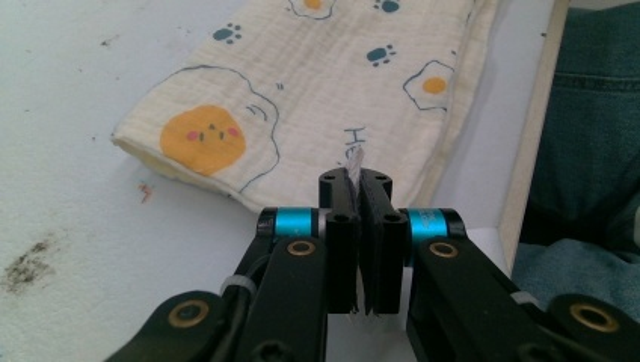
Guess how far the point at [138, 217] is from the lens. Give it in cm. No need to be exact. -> about 15cm
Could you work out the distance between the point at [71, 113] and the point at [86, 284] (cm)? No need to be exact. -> about 11cm
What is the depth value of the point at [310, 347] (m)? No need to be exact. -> about 0.05m
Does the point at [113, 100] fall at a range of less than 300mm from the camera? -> yep
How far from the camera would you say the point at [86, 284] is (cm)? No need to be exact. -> about 13cm
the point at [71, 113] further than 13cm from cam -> yep
